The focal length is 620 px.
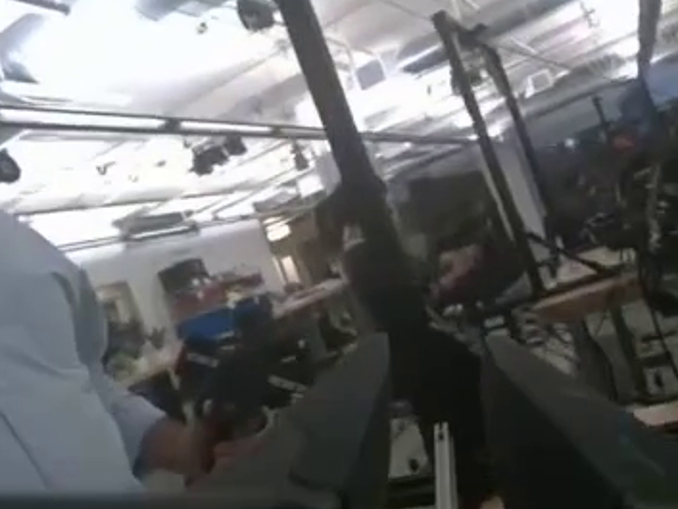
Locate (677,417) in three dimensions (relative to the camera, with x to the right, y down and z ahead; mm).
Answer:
(421, 203, 739)

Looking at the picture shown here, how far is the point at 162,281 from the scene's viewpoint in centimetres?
467.7

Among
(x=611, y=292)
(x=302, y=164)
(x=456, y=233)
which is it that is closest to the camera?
(x=611, y=292)

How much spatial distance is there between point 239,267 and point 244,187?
24.67 inches

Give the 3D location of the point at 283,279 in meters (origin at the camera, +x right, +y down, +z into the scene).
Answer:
(-0.420, 0.195, 4.878)

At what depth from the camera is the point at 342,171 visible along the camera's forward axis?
811mm

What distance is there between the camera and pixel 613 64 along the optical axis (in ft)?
13.95

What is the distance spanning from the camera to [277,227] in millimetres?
4920

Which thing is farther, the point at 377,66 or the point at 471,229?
the point at 377,66

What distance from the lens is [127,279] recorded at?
4.64m

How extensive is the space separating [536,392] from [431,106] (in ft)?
14.90

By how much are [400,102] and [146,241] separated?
2109 mm

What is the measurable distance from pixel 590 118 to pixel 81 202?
140.42 inches

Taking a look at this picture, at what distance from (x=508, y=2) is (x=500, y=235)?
2.64m

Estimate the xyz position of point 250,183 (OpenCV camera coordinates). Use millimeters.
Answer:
(-672, -548, 4913)

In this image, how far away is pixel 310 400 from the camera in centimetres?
7.7

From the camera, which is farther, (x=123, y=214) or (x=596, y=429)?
(x=123, y=214)

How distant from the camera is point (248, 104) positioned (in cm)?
465.4

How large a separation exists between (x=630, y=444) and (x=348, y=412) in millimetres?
32

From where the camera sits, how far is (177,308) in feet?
15.26

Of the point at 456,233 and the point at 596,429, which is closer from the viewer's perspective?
the point at 596,429

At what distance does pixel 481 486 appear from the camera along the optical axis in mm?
796

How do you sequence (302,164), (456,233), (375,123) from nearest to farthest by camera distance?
(456,233) → (375,123) → (302,164)
